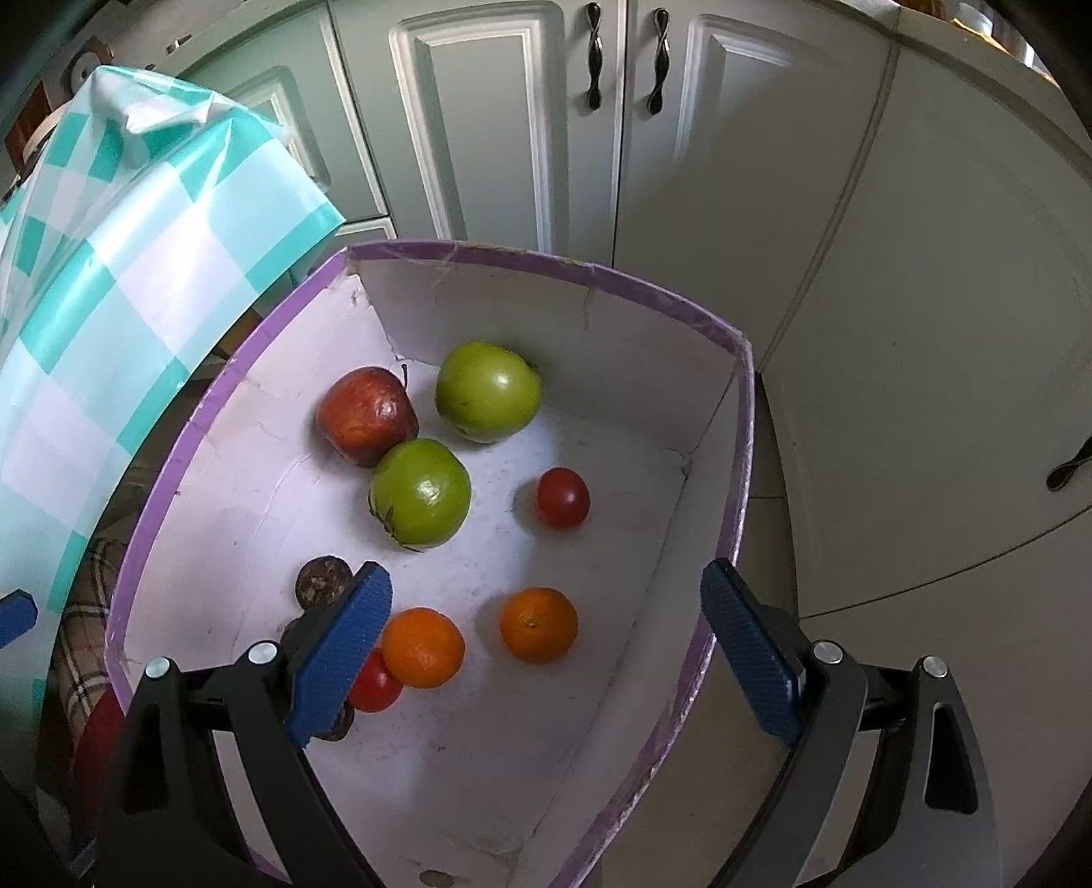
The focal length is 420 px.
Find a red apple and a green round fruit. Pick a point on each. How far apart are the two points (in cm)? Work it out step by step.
Red apple: pixel (366, 414), depth ≈ 22.1 cm
Green round fruit: pixel (486, 390), depth ≈ 23.2 cm
Difference in the image plane ≈ 6.9 cm
Depth difference = 23.2 − 22.1 = 1.1 cm
Straight-line distance = √(difference in the image plane² + depth difference²) = √(6.9² + 1.1²) = 7.0 cm
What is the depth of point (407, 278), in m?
0.231
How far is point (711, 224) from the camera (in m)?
0.439
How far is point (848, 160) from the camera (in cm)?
30.3
